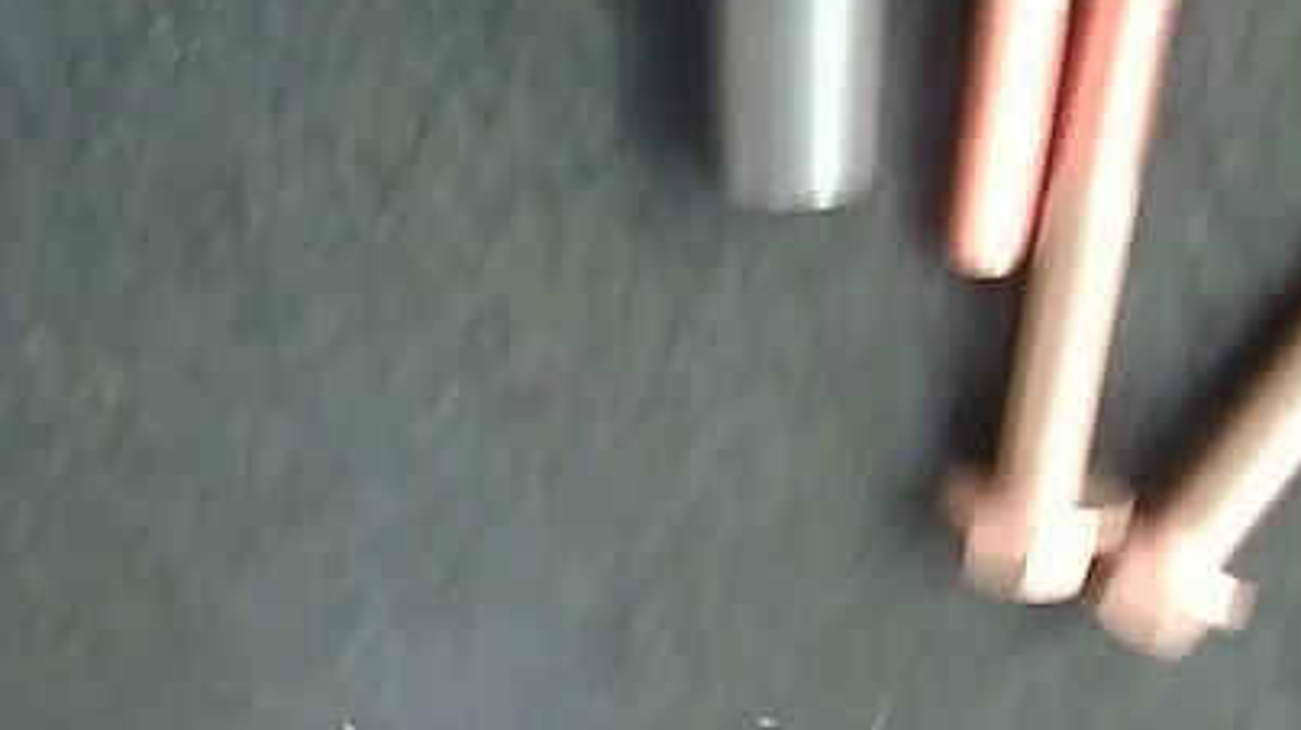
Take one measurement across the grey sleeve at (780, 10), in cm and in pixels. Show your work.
Real size ≈ 1.7 cm
Endpoints: (712, 8), (883, 15)
Size in pixels = √((883 - 712)² + (15 - 8)²) = 171 px
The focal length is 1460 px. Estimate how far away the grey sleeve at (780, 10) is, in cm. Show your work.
Depth = focal length · real size / size in pixels = 1460 · 1.7 / 171 = 14.5 cm
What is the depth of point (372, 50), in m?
0.162
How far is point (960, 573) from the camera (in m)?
0.189
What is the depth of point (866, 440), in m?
0.181
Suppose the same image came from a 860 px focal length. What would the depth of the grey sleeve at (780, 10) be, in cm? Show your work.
Depth = focal length · real size / size in pixels = 860 · 1.7 / 171 = 8.5 cm
